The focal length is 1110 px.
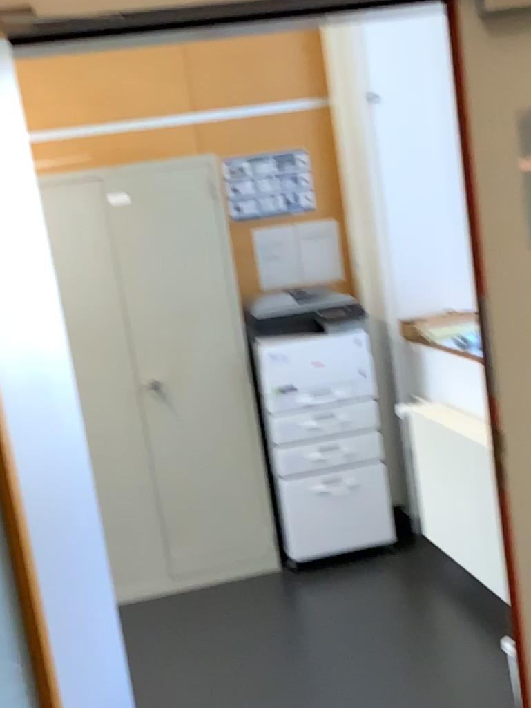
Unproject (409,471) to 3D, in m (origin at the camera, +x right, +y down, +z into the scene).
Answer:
(0.61, 0.49, 4.61)

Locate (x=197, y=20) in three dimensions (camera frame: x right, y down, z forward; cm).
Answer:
(-13, -65, 221)

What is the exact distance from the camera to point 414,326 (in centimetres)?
482

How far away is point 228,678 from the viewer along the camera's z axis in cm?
380

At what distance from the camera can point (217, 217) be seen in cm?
492

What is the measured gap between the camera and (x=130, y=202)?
4.81m

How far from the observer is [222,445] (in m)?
4.98

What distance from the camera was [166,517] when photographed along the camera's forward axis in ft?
16.2

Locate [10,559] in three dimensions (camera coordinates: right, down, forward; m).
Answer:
(-0.44, 0.36, 1.93)

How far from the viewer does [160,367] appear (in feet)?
16.1

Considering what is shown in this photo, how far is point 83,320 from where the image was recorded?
4856 mm

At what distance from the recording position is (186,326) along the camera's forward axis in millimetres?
4912
